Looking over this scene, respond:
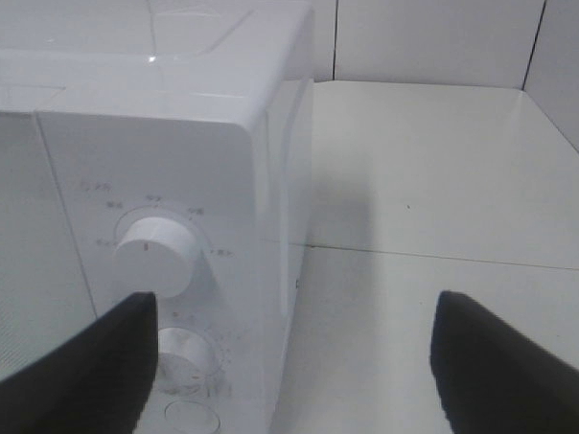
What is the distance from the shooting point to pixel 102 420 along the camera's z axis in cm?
9.0

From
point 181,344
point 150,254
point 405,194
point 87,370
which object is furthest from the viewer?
point 405,194

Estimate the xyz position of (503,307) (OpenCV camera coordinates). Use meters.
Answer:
(0.210, 0.088, 0.472)

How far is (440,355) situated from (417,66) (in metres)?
0.95

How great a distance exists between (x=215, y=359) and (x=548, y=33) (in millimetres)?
882

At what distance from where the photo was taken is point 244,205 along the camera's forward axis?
0.716 ft

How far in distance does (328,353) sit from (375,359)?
1.59 inches

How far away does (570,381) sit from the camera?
0.08 m

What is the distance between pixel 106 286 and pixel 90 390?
0.18 m

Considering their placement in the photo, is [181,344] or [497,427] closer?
[497,427]

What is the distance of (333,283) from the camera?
49.5 cm

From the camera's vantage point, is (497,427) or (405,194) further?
(405,194)

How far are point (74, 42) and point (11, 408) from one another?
0.28 meters

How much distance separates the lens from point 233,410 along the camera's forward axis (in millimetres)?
301

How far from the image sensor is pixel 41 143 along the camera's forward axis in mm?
214

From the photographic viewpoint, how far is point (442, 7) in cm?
90.9

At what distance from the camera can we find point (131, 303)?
10.8 centimetres

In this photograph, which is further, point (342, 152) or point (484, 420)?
point (342, 152)

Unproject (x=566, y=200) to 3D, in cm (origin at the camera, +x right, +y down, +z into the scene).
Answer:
(36.9, -2.2, 64.0)

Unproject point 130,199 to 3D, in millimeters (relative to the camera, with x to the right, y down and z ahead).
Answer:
(-73, -8, 224)

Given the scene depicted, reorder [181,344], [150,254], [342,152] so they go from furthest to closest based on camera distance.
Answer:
[342,152] → [181,344] → [150,254]

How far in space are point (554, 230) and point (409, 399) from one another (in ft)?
1.06

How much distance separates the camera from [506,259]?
53.3 cm
